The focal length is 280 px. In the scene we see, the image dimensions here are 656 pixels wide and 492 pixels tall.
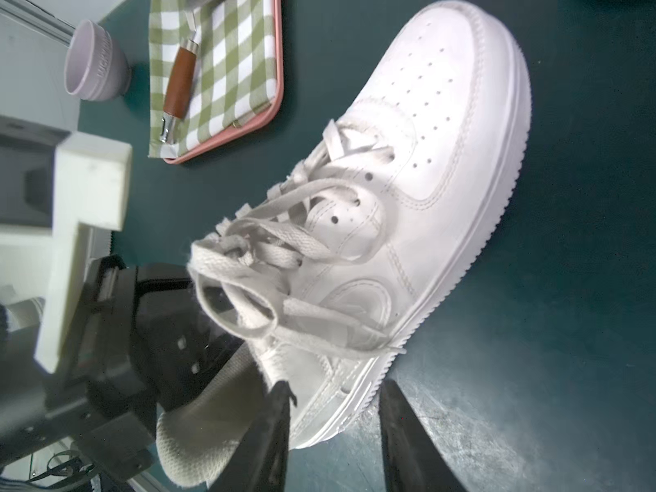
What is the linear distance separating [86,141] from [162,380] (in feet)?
0.37

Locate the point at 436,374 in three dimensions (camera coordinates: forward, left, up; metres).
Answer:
(0.194, -0.076, -0.084)

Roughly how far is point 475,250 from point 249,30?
318mm

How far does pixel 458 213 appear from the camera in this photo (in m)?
0.15

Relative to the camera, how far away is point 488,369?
0.587 feet

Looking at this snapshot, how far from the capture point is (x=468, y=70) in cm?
14.3

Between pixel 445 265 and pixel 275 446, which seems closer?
pixel 275 446

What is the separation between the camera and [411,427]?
3.09 inches

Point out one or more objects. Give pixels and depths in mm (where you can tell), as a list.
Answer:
- pink tray [267,115]: 278 mm
- insole [200,438]

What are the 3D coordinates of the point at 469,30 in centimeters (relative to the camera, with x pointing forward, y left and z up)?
(14.5, -7.4, 10.6)

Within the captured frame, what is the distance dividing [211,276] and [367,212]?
9.0 cm

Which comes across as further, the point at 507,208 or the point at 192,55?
the point at 192,55

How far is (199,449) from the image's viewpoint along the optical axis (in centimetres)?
15.2

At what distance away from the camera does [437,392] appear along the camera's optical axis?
19.3cm

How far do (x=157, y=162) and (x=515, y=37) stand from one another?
1.463ft

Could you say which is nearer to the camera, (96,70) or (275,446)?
(275,446)

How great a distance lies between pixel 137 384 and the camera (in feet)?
0.41

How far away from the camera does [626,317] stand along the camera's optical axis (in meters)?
0.15
